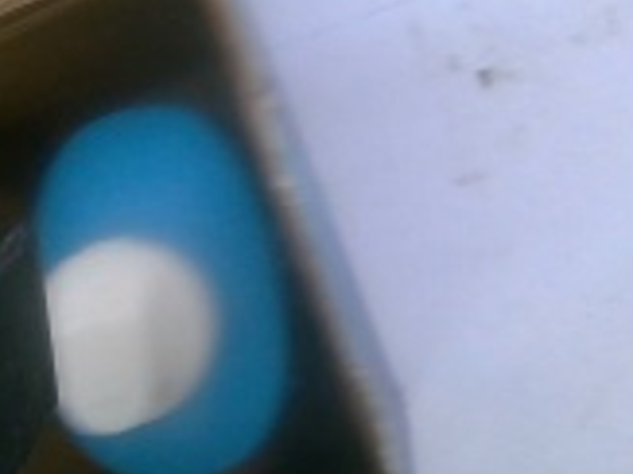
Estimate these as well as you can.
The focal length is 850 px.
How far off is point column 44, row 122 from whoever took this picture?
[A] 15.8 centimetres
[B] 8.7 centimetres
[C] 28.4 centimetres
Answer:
[C] 28.4 centimetres
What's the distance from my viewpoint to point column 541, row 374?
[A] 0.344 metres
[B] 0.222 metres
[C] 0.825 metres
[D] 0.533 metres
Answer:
[A] 0.344 metres
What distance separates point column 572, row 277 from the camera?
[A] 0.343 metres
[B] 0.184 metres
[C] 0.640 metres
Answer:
[A] 0.343 metres
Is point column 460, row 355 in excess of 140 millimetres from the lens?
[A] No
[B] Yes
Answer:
[B] Yes
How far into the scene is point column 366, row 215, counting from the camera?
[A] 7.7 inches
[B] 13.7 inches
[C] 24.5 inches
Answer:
[B] 13.7 inches
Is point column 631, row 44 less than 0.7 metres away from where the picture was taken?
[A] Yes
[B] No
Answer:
[A] Yes
